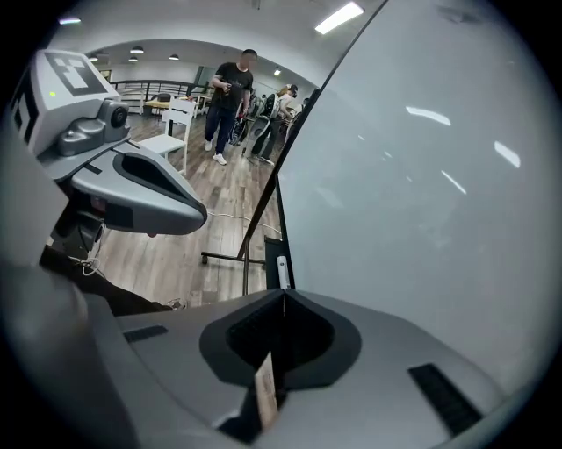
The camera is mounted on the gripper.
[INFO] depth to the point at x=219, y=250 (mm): 1044
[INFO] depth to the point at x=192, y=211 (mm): 93
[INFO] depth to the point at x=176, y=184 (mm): 98
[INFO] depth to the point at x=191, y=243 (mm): 954
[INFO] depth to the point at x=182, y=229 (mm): 91
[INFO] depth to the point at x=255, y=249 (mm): 1226
